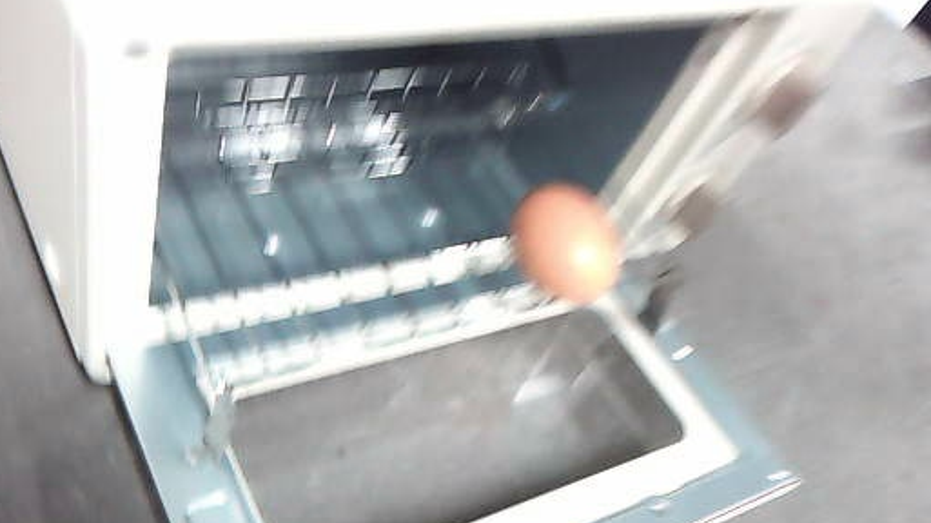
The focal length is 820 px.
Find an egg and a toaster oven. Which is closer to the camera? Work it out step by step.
Egg: pixel (565, 231), depth ≈ 40.2 cm
Toaster oven: pixel (269, 167), depth ≈ 48.1 cm
Compare the depths: 40.2 < 48.1
Answer: egg
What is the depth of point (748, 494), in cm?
40.8
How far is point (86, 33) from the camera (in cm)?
21.8
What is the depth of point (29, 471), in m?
0.355
